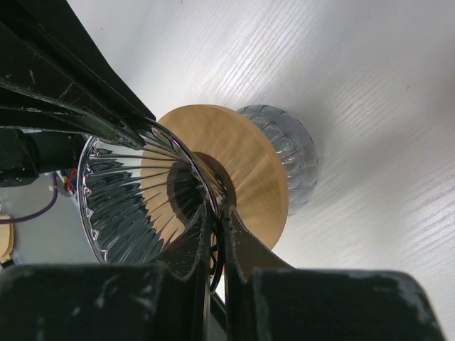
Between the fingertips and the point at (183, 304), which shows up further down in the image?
The point at (183, 304).

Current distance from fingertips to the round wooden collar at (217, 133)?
About 5.1 centimeters.

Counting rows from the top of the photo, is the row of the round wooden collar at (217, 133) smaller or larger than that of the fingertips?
Smaller.

